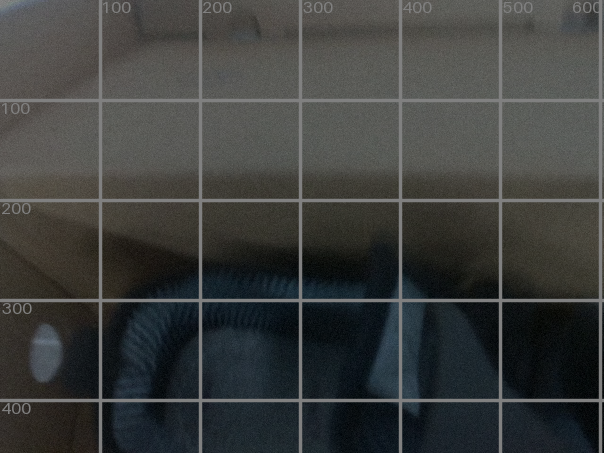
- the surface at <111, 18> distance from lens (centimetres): 31.6
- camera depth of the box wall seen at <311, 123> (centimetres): 21.0
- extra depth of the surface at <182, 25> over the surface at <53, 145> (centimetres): 13.0
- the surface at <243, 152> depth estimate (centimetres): 19.2
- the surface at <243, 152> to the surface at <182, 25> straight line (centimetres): 18.0
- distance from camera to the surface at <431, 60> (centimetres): 26.4
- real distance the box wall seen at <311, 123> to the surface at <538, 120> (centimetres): 7.8
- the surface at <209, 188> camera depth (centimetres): 18.5
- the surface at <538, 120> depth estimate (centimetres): 19.6
